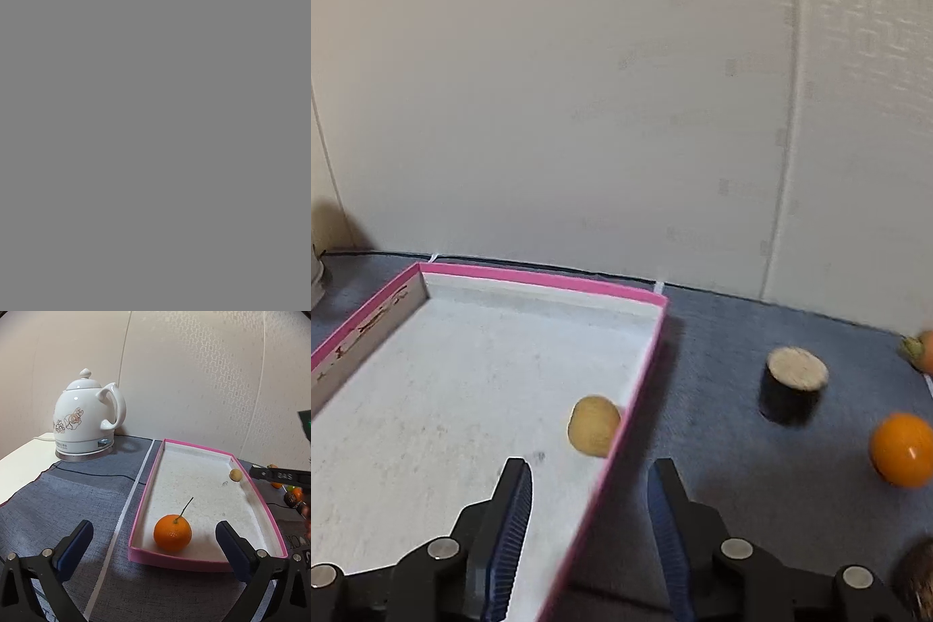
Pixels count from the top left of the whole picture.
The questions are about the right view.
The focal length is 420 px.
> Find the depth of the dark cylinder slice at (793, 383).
18.0 cm.
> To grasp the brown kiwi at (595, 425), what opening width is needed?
2.3 cm.
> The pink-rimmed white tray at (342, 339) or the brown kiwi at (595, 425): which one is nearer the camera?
The brown kiwi.
